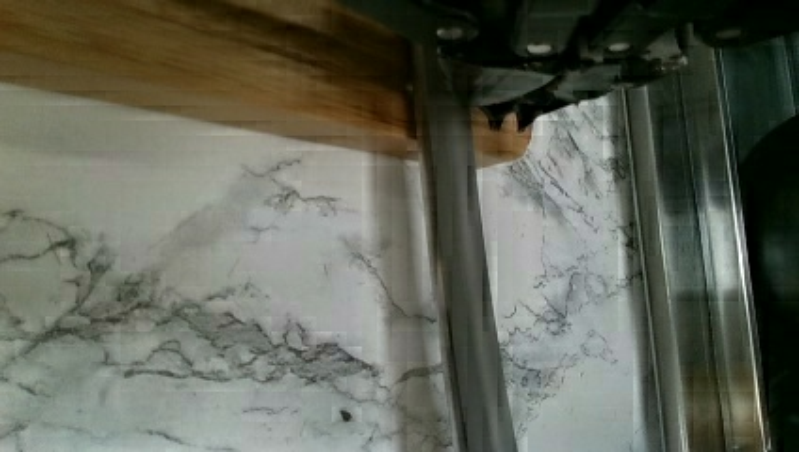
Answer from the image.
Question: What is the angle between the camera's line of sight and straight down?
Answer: 43°

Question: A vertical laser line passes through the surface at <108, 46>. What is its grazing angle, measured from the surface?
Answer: 89°

